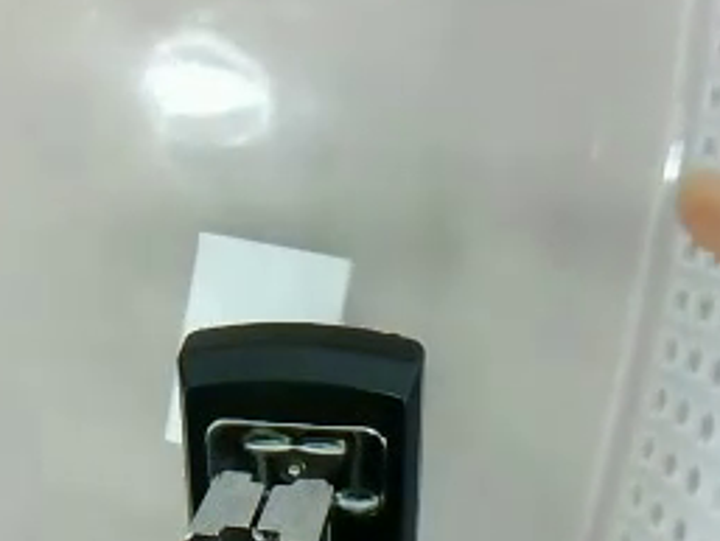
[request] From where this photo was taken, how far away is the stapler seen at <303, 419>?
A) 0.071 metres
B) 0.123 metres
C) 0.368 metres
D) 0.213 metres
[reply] B
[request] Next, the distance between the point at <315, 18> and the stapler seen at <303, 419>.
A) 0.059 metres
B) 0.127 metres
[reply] B
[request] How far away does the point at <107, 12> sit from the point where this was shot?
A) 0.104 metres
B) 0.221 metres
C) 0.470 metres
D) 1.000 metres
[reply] B
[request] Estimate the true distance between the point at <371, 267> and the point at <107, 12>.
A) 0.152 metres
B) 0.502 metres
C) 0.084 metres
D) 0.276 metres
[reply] C
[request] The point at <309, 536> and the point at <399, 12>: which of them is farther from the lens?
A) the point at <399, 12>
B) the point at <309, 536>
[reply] A
